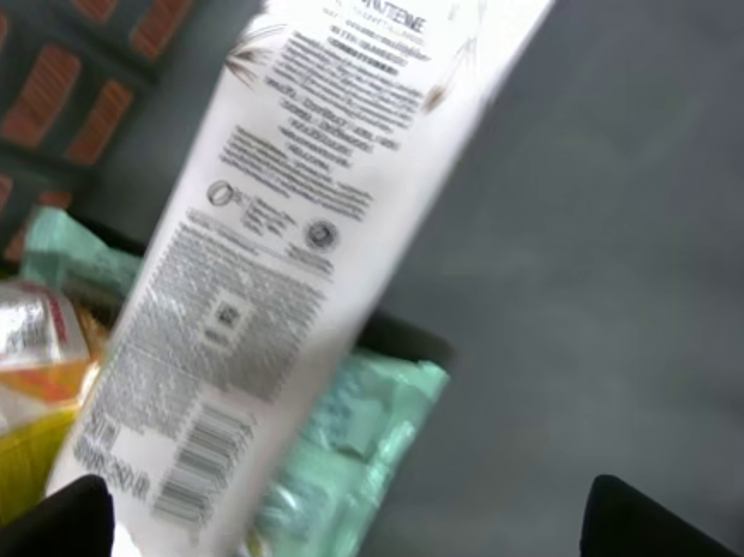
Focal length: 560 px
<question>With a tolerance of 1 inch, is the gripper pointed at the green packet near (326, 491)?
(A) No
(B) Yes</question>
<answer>(A)</answer>
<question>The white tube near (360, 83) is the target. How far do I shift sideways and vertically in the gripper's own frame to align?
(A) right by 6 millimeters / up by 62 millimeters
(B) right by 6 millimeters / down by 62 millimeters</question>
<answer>(A)</answer>
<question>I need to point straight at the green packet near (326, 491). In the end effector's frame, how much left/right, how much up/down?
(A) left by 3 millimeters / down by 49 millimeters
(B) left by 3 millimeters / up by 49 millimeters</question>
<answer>(A)</answer>
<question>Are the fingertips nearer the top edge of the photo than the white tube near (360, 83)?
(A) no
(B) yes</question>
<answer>(A)</answer>
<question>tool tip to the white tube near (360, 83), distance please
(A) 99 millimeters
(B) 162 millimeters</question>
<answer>(A)</answer>
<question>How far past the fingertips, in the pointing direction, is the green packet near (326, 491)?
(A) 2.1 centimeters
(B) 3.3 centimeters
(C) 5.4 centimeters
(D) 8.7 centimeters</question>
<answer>(C)</answer>
